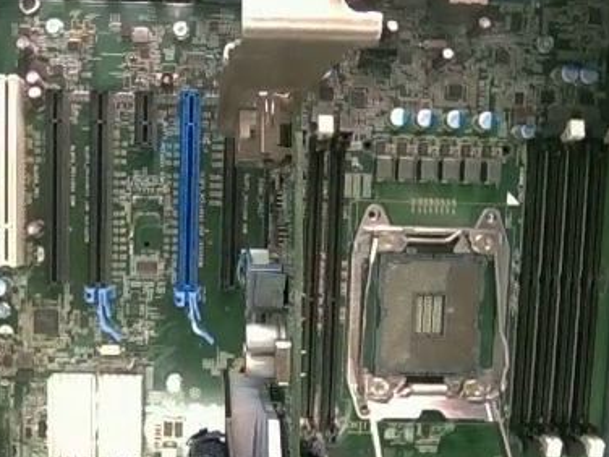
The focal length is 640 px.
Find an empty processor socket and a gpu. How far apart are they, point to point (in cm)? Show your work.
Empty processor socket: pixel (428, 305), depth: about 30.5 cm
Gpu: pixel (256, 451), depth: about 13.3 cm
Offset across the image: about 9.3 cm
Depth offset = 30.5 - 13.3 = 17.2 cm
Total distance = sqrt(offset across the image^2 + depth offset^2) = sqrt(9.3^2 + 17.2^2) = 19.6 cm
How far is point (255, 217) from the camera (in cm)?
30.0
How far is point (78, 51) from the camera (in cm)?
29.4
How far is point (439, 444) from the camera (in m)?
0.312
